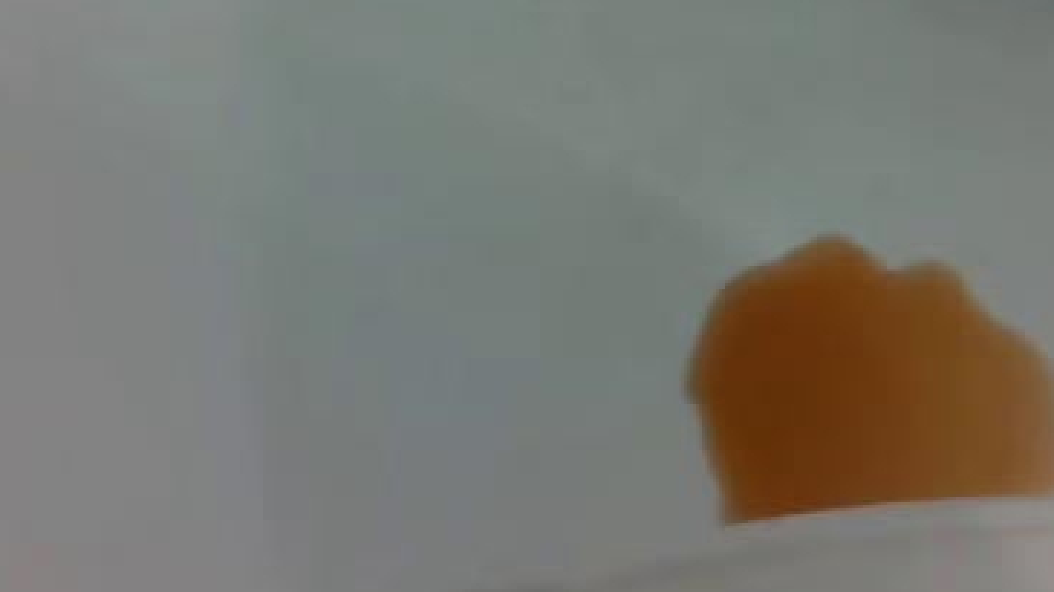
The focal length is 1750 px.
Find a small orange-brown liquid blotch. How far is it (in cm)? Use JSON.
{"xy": [850, 385], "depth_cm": 26.5}
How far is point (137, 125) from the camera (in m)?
0.267
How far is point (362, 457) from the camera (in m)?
0.248
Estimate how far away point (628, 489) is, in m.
0.252
